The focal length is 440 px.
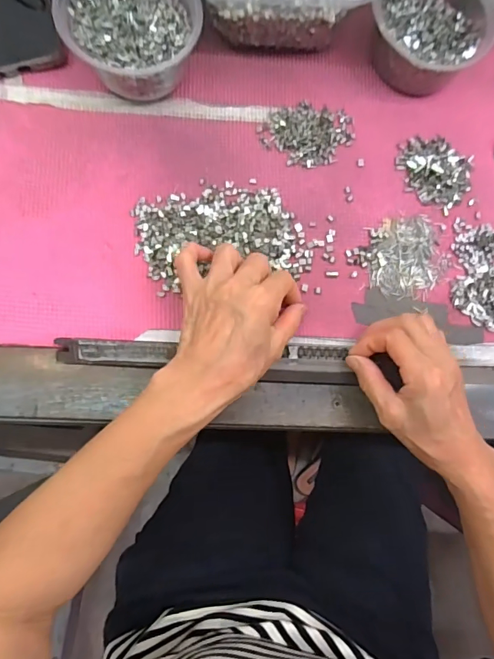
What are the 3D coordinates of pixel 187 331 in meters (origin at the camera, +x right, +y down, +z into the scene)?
(-0.043, 0.003, 0.331)

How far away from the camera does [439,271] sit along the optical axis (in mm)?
404

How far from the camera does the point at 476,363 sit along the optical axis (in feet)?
1.271

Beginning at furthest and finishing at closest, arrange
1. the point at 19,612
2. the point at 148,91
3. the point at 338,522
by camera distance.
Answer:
the point at 338,522 > the point at 148,91 > the point at 19,612

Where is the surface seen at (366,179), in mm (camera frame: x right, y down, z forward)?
(115, -140, 425)

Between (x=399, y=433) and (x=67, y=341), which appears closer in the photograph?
(x=399, y=433)

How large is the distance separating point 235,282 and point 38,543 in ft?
0.703

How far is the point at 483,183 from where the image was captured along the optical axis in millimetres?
428

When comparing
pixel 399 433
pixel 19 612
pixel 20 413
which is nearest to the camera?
pixel 19 612

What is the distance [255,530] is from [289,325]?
11.76 inches

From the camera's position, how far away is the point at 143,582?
483mm

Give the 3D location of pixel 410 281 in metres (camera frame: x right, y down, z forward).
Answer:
(0.151, -0.043, 0.402)

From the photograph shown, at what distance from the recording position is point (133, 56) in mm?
388

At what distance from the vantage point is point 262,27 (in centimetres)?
42.6

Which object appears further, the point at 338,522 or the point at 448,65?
the point at 338,522

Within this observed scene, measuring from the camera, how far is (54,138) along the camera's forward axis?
0.424 metres

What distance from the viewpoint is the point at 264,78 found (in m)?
0.450

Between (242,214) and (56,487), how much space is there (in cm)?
26.4

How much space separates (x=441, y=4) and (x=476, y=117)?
10.8 centimetres

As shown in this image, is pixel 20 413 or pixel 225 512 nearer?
pixel 20 413

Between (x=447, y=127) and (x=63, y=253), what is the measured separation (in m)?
0.383

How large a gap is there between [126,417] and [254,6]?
37.0cm

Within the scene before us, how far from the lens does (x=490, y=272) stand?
40.3cm
